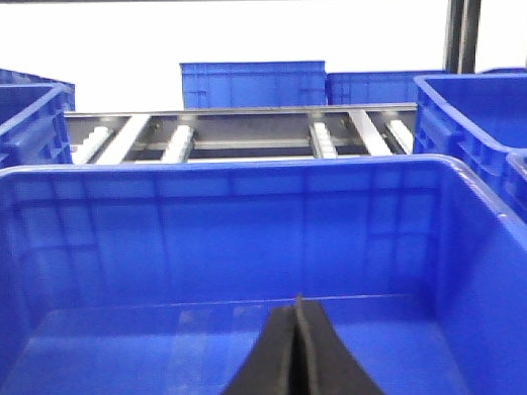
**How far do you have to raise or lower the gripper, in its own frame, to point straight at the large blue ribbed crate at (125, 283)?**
Down: 17.4 centimetres

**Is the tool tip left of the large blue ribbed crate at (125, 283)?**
Nope

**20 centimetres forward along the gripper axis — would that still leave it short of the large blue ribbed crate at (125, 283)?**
Yep

